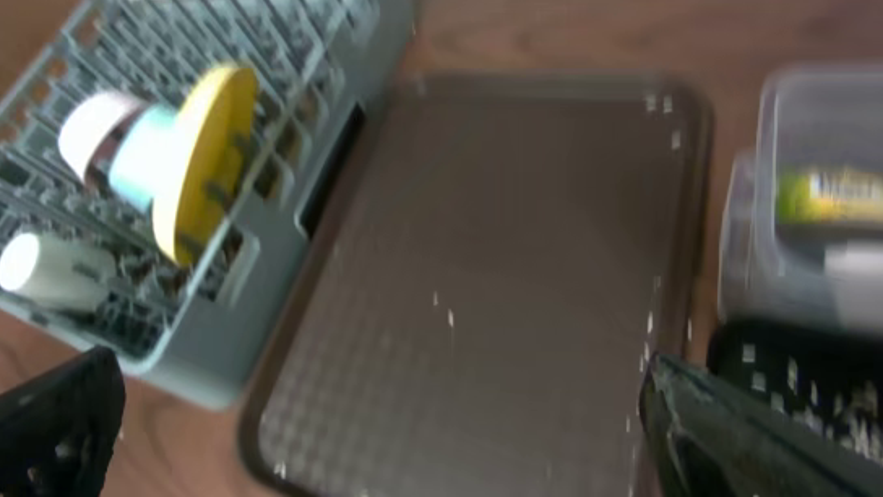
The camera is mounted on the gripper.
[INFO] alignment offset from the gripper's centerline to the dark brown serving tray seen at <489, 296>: right: 8.7 cm / down: 16.5 cm
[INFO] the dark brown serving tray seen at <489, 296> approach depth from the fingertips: 27.2 cm
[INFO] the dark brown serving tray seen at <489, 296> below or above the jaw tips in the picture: above
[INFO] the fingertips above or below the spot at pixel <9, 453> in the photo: above
